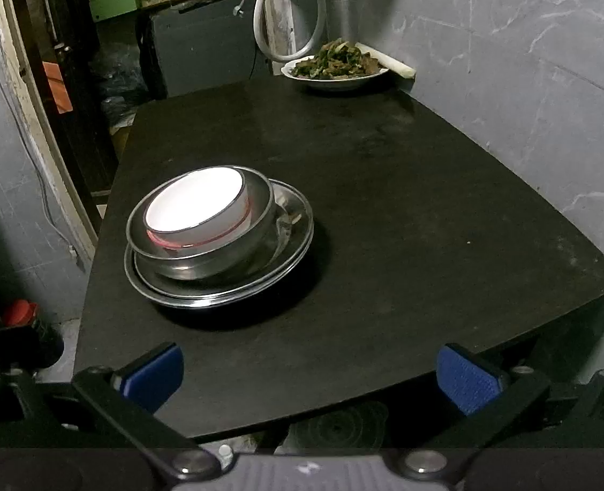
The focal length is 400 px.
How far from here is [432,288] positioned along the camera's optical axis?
0.307 meters

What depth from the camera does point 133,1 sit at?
1.690 metres

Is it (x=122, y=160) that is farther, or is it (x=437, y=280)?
(x=122, y=160)

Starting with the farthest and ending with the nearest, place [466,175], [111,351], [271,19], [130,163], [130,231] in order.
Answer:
1. [271,19]
2. [130,163]
3. [466,175]
4. [130,231]
5. [111,351]

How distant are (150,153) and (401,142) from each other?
0.367 m

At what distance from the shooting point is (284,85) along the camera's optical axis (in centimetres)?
73.3

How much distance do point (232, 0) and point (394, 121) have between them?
3.101 ft

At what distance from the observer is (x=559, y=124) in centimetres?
33.8

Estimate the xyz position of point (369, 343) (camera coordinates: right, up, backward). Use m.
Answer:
(0.048, -0.070, -0.275)

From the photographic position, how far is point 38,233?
43.23 inches

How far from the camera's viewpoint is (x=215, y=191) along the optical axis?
1.023 feet

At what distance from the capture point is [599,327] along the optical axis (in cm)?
33.2

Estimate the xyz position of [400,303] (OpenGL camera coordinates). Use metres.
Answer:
(0.076, -0.045, -0.299)

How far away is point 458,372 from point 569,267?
0.278 meters

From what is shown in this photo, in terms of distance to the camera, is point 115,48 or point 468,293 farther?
point 115,48

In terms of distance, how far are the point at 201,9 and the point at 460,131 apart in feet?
3.477

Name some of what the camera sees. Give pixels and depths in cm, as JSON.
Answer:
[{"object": "black table", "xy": [413, 200], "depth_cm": 40.2}, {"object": "white bowl", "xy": [196, 205], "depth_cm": 30.2}, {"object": "steel bowl", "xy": [220, 248], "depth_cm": 28.0}]

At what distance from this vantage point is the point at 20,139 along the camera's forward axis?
90.9 cm
